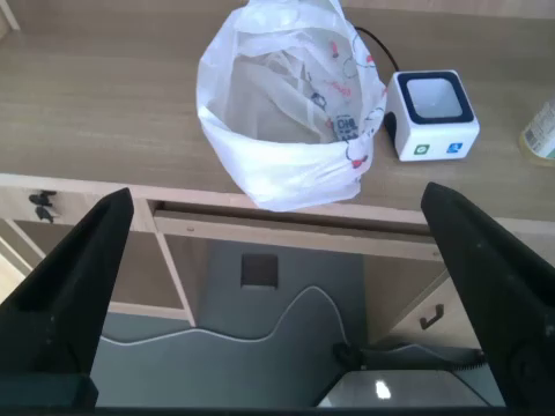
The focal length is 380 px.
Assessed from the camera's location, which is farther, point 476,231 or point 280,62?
point 280,62

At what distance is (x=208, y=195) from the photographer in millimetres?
462

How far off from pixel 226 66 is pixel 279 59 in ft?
0.50

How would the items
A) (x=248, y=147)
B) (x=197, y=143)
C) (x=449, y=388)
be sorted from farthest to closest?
(x=449, y=388) > (x=197, y=143) > (x=248, y=147)

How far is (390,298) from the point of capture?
91.2 cm

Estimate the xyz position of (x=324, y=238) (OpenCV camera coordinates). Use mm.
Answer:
(64, 45, 558)

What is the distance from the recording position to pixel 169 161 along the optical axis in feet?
1.57

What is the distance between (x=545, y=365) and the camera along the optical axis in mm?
83

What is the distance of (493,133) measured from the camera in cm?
56.4

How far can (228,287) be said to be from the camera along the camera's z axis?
43.09 inches

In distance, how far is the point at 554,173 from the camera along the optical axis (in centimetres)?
53.0

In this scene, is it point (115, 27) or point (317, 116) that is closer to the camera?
point (317, 116)

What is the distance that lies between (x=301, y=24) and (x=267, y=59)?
6.7 centimetres

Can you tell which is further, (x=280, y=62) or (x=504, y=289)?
(x=280, y=62)

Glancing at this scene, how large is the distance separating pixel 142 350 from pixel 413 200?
0.81 meters

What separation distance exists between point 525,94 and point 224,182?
1.571ft

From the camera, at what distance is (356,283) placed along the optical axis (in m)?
1.13

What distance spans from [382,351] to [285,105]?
75.9cm

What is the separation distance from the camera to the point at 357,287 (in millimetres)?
1129

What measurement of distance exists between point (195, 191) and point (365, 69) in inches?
10.30

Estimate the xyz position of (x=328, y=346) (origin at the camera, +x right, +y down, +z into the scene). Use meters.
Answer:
(0.131, 0.365, 1.025)

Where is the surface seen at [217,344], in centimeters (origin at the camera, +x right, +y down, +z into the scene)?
(-16.0, 36.3, 100.0)

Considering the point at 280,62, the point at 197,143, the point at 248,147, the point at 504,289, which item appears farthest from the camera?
the point at 280,62
